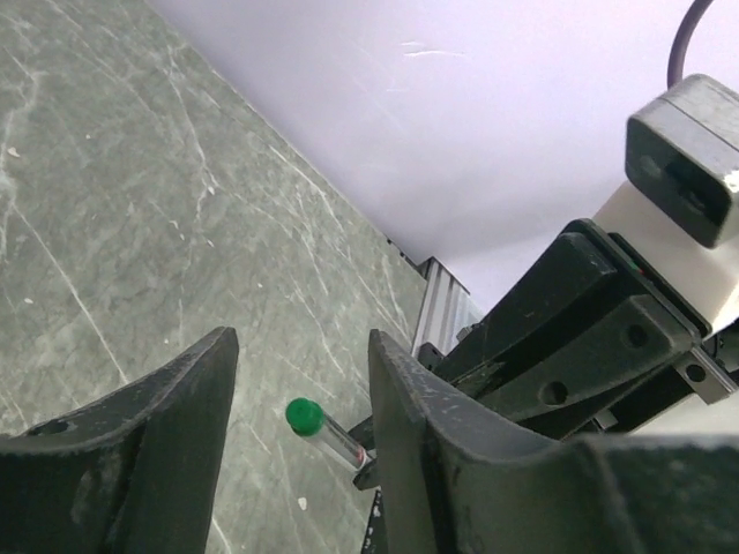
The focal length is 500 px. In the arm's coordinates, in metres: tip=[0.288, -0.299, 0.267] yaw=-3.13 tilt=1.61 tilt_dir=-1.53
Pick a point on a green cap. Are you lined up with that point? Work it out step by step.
Green cap: at (304, 412)
Going straight down, the gripper lands at: (55, 528)
Error right in the image ≈ 0.007 m
Error up in the image ≈ -0.018 m (measured in the arm's xy plane; from this camera angle, the point appears above the landing spot)
Image right, in the arm's axes = (cos(yaw), sin(yaw)) = (cos(-3.13), sin(-3.13)) = (-1.000, -0.012)
Image up, in the arm's axes = (-sin(yaw), cos(yaw)) = (0.012, -1.000)
Move = error right × image right + error up × image up = 0.007 × (-1.000, -0.012) + (-0.018) × (0.012, -1.000) = (-0.007, 0.018) m
New position = tip + move = (0.288, -0.299) + (-0.007, 0.018) = (0.281, -0.281) m
Length of the move = √((-0.007)² + 0.018²) = 0.019 m
Lined up (within 0.02 m)? 0.019 < 0.02, so yes
